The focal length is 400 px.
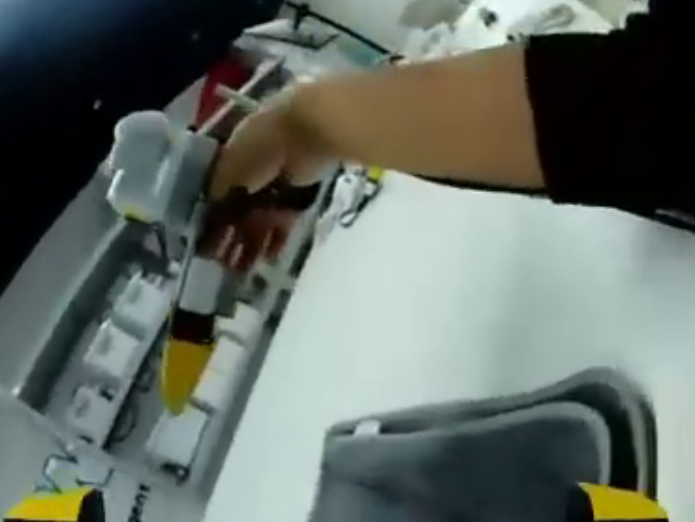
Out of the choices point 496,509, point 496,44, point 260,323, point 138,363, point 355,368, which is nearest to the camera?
point 496,509

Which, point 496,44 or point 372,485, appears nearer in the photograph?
point 372,485

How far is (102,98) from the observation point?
2.66 meters

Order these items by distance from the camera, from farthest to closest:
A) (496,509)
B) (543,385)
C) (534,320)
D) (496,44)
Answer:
(496,44), (534,320), (543,385), (496,509)

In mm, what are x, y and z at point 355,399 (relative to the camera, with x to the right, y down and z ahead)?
(11, 169, 474)

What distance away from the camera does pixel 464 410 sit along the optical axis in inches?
10.55

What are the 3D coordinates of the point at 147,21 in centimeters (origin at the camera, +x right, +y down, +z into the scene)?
(-163.9, -212.2, 268.2)

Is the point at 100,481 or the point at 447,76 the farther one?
the point at 100,481

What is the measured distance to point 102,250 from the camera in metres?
2.10

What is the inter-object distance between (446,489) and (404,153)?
0.700 feet

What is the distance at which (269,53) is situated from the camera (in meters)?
4.16

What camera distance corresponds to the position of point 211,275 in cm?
23.6

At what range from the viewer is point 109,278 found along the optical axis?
8.134 ft

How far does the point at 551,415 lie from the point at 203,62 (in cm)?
496.5

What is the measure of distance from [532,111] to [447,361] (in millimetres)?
237

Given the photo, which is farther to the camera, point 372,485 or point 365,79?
point 372,485

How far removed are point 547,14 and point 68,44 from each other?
2829mm

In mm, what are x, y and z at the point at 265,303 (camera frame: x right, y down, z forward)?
(-534, 271, 2583)

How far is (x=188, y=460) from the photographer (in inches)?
78.45

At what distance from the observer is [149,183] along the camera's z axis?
0.24 metres

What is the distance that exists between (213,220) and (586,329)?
0.822 feet

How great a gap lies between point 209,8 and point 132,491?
4424mm

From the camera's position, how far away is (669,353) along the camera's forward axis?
15.8cm
